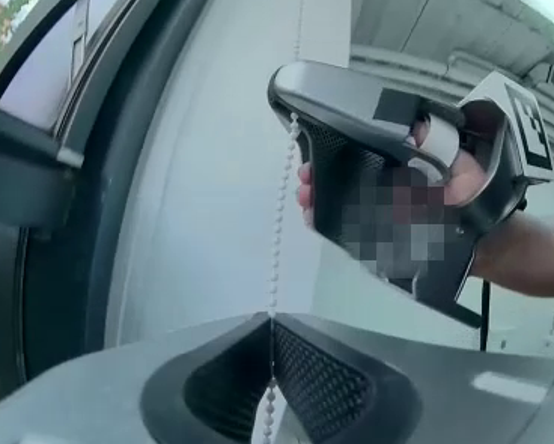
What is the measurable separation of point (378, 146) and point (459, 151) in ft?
0.167

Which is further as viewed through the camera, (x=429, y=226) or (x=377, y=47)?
(x=377, y=47)

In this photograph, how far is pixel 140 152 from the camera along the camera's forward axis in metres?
0.242

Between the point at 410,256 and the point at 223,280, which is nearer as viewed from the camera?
the point at 410,256

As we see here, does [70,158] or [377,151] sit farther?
[70,158]

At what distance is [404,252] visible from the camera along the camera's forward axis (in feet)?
0.403

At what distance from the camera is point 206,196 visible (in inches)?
9.22

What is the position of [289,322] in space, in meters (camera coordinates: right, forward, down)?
(0.006, 0.096, 0.044)

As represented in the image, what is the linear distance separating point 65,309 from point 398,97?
365 mm

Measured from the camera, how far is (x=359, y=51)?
4.448 ft

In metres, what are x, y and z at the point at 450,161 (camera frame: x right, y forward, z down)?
(0.096, 0.106, -0.031)

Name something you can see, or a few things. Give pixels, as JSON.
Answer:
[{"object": "bead chain", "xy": [277, 231]}]

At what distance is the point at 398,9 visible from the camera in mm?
1163

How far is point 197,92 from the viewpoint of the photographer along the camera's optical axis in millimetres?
246

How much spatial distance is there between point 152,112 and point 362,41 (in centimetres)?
211.5

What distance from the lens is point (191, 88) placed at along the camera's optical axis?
247 millimetres

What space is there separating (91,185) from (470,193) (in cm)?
32.6

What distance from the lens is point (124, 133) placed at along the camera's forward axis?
21.2cm
